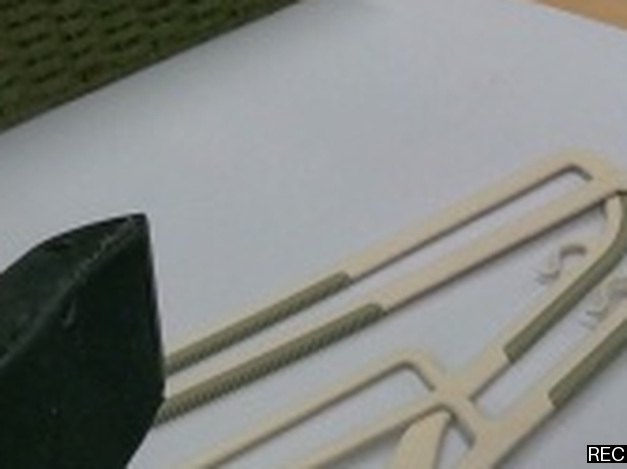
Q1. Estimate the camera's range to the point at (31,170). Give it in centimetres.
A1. 44

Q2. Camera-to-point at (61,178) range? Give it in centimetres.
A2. 43

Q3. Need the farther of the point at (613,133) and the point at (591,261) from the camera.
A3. point at (613,133)

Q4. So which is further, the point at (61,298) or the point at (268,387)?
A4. point at (268,387)

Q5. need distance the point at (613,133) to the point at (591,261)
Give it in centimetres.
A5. 10

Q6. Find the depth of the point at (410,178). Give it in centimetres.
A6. 39

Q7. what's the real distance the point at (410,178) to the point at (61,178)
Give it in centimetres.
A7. 18

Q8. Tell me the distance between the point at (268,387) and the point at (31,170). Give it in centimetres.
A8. 21

